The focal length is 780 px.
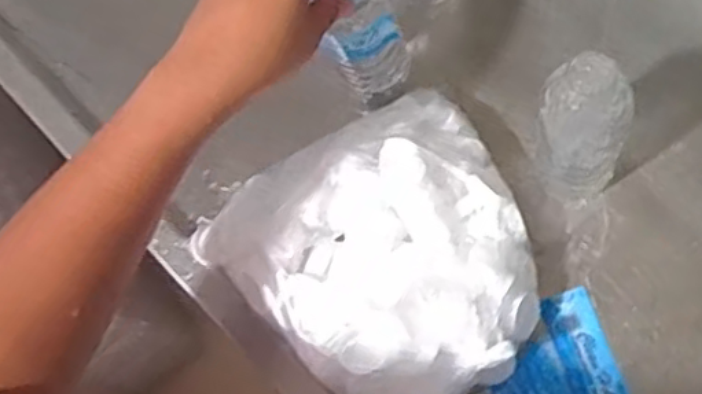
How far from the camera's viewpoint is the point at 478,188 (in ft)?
1.756

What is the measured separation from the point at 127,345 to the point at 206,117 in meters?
0.924

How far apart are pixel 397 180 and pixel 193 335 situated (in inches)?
37.78

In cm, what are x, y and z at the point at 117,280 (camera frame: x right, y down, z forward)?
(-12.5, 4.5, 44.1)

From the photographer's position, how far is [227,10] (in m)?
0.429

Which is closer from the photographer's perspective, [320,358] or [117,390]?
[320,358]

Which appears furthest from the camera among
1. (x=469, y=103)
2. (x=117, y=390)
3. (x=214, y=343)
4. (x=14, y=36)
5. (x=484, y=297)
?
(x=214, y=343)

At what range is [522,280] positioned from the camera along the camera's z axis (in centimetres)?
52.2

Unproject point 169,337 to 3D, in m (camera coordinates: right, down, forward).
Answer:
(-0.296, 0.230, 1.349)

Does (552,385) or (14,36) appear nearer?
(552,385)

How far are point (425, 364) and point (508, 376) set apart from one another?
0.077 meters

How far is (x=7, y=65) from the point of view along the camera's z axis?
709mm

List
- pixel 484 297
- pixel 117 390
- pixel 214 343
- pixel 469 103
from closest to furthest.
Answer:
pixel 484 297, pixel 469 103, pixel 117 390, pixel 214 343

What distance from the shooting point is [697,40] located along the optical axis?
629mm

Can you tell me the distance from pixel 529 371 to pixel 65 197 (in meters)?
0.323

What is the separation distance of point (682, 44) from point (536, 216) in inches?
7.97

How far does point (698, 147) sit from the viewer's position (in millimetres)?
577

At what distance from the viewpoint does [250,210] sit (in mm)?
566

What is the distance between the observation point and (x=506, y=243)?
521mm

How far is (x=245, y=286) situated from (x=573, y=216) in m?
0.243

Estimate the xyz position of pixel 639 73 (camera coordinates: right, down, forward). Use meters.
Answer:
(0.230, -0.098, 0.603)

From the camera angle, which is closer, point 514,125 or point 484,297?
point 484,297

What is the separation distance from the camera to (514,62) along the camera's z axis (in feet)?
2.112
